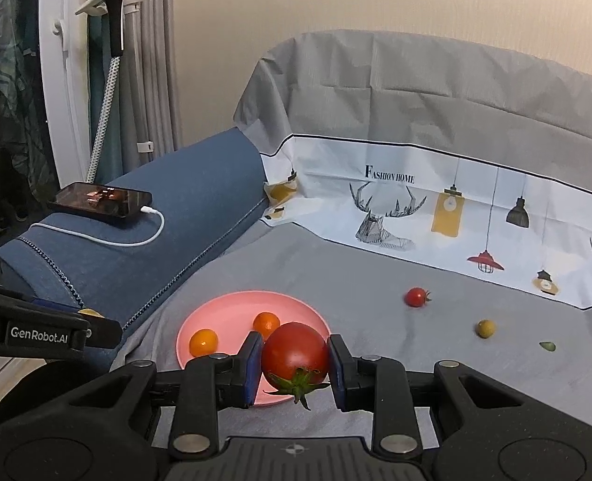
Looking at this photo, is point (305, 132) farther from the camera than point (530, 337)? Write 1 for yes and 0 for no.
Answer:
1
How far from the camera would you say point (145, 2) is?
Answer:
79.8 cm.
How much distance separates the camera from point (432, 268)?
Answer:
62.5 cm.
whether point (260, 95) is farther from the viewer than point (194, 10)
Write 1 for yes and 0 for no.
Answer:
0
